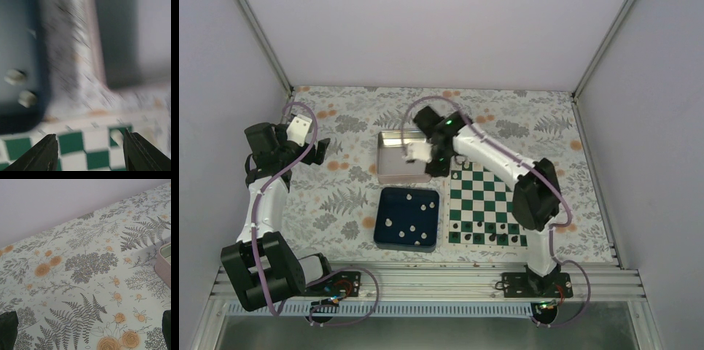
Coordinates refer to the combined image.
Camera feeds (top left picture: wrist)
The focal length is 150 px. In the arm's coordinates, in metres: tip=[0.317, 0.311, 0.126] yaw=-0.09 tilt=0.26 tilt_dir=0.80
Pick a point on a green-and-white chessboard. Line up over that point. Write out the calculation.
Green-and-white chessboard: pixel (18, 147)
Where the gripper would land: (80, 92)
Error right in the image ≈ -0.089 m
Error up in the image ≈ -0.076 m
Image right, in the arm's axes = (cos(yaw), sin(yaw)) = (cos(-0.09), sin(-0.09)) = (0.996, -0.090)
Image up, in the arm's axes = (-sin(yaw), cos(yaw)) = (0.090, 0.996)
Move = error right × image right + error up × image up = -0.089 × (0.996, -0.090) + (-0.076) × (0.090, 0.996) = (-0.095, -0.068) m
Target = tip + move = (0.317, 0.311) + (-0.095, -0.068) = (0.222, 0.243) m
Distance to move = √((-0.095)² + (-0.068)²) = 0.117 m
Lined up already (within 0.02 m)? 0.117 ≥ 0.02, so no
